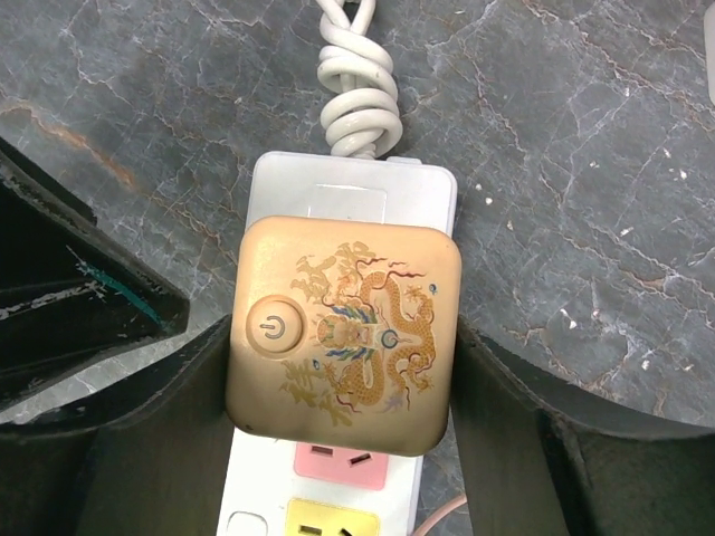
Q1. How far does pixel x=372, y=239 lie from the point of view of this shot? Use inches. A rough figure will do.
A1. 5 in

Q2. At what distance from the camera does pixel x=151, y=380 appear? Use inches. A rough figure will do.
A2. 4 in

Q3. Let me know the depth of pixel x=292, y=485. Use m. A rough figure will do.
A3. 0.17 m

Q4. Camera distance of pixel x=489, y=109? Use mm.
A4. 207 mm

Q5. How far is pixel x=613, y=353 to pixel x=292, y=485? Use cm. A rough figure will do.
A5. 14 cm

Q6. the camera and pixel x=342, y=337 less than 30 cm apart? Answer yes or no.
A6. yes

